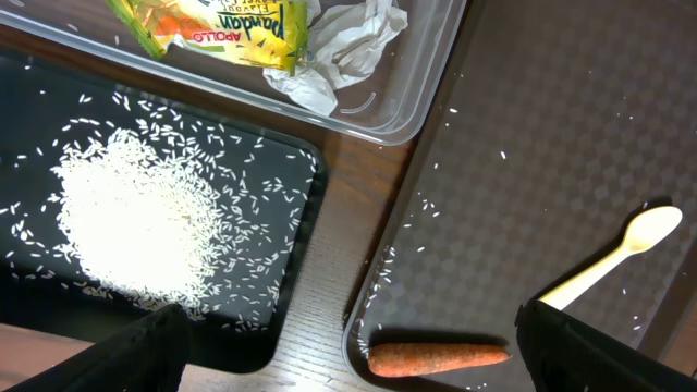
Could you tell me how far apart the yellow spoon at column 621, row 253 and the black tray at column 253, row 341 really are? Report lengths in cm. It's about 34cm.
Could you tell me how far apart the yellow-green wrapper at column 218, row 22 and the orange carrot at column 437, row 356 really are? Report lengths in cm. It's about 31cm.
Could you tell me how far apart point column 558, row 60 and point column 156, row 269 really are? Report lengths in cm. It's about 37cm.
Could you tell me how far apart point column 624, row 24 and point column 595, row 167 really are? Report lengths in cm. It's about 12cm.
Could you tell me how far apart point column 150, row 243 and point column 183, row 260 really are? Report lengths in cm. It's about 3cm.
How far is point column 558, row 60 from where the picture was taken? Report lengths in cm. Maybe 29cm.
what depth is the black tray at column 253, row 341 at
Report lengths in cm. Estimated at 31cm.
